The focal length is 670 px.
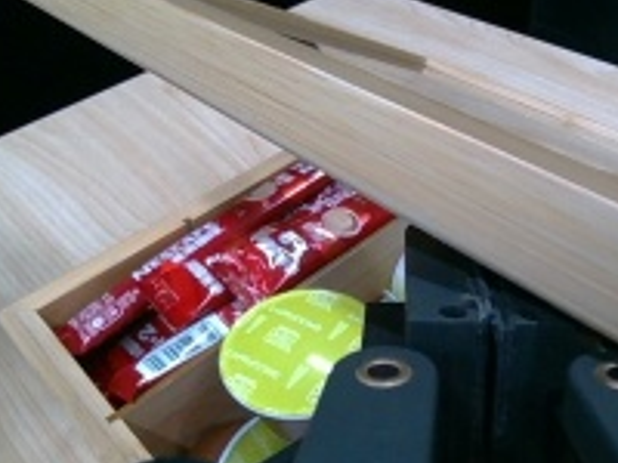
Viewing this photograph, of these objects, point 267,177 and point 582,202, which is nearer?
point 582,202

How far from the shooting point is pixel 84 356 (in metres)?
0.261

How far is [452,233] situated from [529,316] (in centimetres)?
1.5

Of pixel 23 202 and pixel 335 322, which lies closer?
pixel 335 322

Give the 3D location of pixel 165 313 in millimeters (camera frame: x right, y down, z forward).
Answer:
(-51, 30, 252)

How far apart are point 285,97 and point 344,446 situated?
0.067 metres

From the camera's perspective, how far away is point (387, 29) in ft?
1.899

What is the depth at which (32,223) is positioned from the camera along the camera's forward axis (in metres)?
0.449

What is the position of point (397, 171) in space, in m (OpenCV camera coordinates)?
(0.012, -0.008, 0.092)

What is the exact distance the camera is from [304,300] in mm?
233

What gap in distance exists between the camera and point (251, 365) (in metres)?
0.215

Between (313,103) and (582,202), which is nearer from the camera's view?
(582,202)

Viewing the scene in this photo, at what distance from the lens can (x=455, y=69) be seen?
50.8 centimetres

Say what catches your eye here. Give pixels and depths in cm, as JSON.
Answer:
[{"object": "tilted lid", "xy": [452, 171], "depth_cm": 8.5}]

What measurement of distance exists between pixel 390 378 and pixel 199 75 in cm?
9.0

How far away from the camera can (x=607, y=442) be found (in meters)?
0.059

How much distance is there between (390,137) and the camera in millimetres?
92

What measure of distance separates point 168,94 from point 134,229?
6.49 inches
